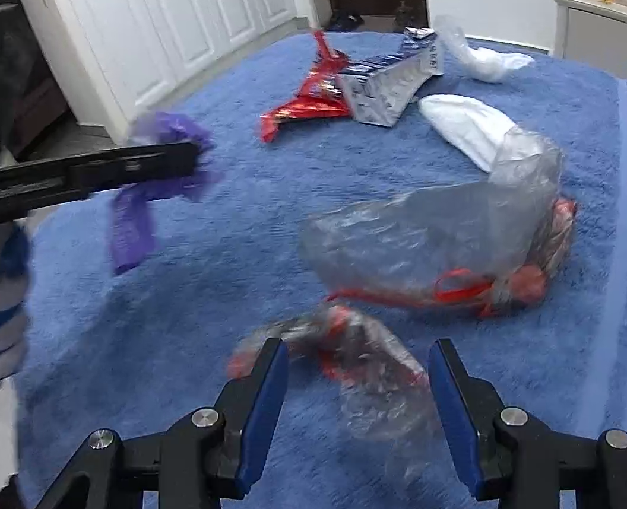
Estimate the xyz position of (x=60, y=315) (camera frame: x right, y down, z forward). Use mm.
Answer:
(-218, 51, 254)

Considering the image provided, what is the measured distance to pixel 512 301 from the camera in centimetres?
15.2

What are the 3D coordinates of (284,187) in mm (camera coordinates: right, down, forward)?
(-22, -50, 271)

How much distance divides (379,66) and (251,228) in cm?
16.3

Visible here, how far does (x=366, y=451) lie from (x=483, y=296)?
86 millimetres

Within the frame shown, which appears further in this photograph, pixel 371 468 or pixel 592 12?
pixel 592 12

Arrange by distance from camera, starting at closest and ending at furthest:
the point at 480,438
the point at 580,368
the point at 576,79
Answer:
the point at 480,438 → the point at 580,368 → the point at 576,79

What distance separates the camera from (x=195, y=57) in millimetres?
1756

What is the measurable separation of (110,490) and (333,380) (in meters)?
0.122

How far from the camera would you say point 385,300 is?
160mm

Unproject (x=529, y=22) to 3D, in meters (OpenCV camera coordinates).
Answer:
(0.874, -0.994, 1.104)

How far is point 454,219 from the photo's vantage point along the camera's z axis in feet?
0.456

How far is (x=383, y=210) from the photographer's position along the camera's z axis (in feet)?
0.472

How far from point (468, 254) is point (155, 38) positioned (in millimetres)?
1968

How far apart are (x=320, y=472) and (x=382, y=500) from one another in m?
0.030

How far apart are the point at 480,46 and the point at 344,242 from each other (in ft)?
1.265

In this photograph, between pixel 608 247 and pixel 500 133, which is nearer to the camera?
pixel 608 247

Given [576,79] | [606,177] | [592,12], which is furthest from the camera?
[592,12]

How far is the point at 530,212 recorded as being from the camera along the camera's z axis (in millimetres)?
138

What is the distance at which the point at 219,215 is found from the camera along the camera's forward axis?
0.272 m

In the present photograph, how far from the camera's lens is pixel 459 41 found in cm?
28.1

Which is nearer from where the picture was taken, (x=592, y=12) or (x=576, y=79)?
(x=576, y=79)

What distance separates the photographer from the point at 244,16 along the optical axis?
188.3 cm
